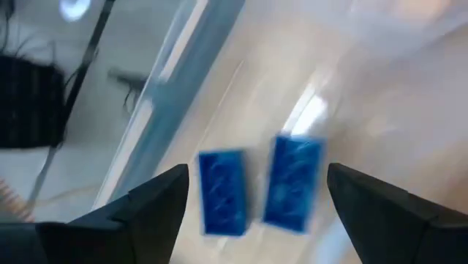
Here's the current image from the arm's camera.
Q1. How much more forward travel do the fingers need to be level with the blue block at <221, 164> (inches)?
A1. The blue block at <221, 164> is 2.4 in ahead.

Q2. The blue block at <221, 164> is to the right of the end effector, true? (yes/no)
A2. No

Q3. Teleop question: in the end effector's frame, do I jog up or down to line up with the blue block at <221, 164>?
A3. It's down in the gripper's frame.

